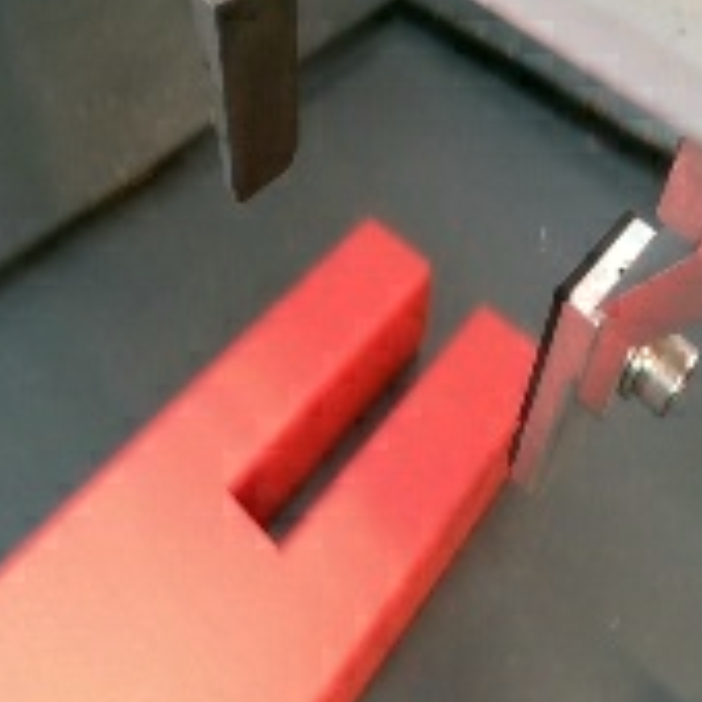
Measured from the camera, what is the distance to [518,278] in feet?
0.704

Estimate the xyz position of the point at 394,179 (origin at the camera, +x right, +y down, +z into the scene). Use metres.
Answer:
(0.016, -0.046, 0.239)

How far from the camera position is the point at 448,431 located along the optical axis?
5.93 inches

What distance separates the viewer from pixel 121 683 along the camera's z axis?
11.7cm

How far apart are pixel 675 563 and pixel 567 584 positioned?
29 millimetres

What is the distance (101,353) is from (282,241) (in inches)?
2.55

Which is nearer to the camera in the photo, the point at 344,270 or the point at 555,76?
the point at 344,270

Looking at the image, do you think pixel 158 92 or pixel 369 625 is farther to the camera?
pixel 158 92

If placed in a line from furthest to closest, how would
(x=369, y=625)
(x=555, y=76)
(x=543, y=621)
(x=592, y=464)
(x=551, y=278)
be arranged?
(x=555, y=76), (x=551, y=278), (x=592, y=464), (x=543, y=621), (x=369, y=625)

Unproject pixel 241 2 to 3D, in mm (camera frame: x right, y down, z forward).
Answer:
(-23, -56, 143)

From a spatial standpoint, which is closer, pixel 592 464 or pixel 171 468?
pixel 171 468

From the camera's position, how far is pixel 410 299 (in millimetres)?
176

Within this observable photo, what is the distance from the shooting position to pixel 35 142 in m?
0.204

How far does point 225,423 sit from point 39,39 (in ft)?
0.403

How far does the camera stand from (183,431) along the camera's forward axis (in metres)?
0.147

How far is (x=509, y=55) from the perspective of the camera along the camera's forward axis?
26.9 cm

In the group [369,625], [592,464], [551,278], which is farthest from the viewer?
[551,278]

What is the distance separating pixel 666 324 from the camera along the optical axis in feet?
0.328

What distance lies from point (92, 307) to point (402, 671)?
12.5 centimetres

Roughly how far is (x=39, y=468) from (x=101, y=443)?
1.6 cm

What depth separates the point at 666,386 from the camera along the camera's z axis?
0.107 meters

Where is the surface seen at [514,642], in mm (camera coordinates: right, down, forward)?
(39, 52, 149)
